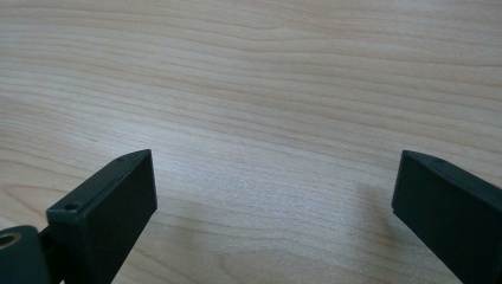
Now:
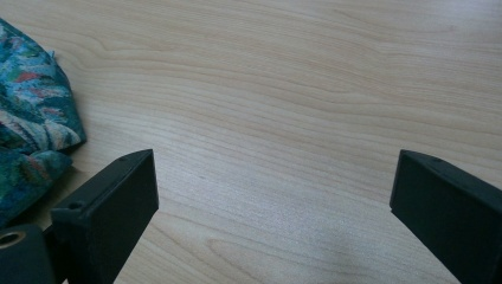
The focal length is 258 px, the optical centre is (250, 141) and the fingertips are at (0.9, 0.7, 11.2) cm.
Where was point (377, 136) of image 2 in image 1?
[306, 75]
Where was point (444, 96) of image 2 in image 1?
[385, 25]
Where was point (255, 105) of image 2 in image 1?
[164, 51]
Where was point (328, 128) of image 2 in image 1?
[249, 70]
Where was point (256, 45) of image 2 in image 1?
out of view
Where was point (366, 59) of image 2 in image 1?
out of view
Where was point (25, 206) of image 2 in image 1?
out of view
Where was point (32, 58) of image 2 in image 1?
out of view
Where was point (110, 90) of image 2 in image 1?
out of view
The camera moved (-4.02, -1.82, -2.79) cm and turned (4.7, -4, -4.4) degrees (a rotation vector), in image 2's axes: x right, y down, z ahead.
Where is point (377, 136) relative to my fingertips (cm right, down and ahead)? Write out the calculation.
Match in image 1: (306, 75)
Lens distortion: small
Corrected for the turn = (306, 75) rotated by (-4.7, 4, 4.4) degrees = (328, 101)
Parallax in x = 328 - 377 = -49 px
Pixels from centre = 328 - 250 = 78 px
Depth = (focal length * move right - pixels from centre * move ahead) / parallax = (258 * (-4.02) - 78 * (-2.79)) / (-49) = (-1037.16 - (-217.62)) / (-49) = -819.54 / (-49) = 16.7 cm
Right of the camera = (x - centre x) * depth / focal length = (377 - 250) * 16.7 / 258 = 8.2 cm
Down from the camera = (y - centre y) * depth / focal length = (136 - 141) * 16.7 / 258 = -0.3 cm
From the fingertips = (right, down, depth) - fingertips = (8.2, -0.3, 16.7) - (0.9, 0.7, 11.2) = (7.3, -1.0, 5.5) cm
Would closing now pinch that exact spot? no
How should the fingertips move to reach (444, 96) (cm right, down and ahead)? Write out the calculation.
Match in image 1: (385, 25)
Lens distortion: small
Corrected for the turn = (385, 25) rotated by (-4.7, 4, 4.4) degrees = (412, 57)
Parallax in y = 57 - 96 = -39 px
Pixels from centre = 57 - 141 = -84 px
Depth = (focal length * move down - pixels from centre * move ahead) / parallax = (258 * (-1.82) - (-84) * (-2.79)) / (-39) = (-469.56 - 234.36) / (-39) = -703.92 / (-39) = 18.0 cm
Right of the camera ~ 13.7 cm
Down from the camera ~ -3.2 cm
From the fingertips = (right, down, depth) - fingertips = (13.7, -3.2, 18.0) - (0.9, 0.7, 11.2) = (12.8, -3.9, 6.8) cm
Would closing now pinch that exact spot? no
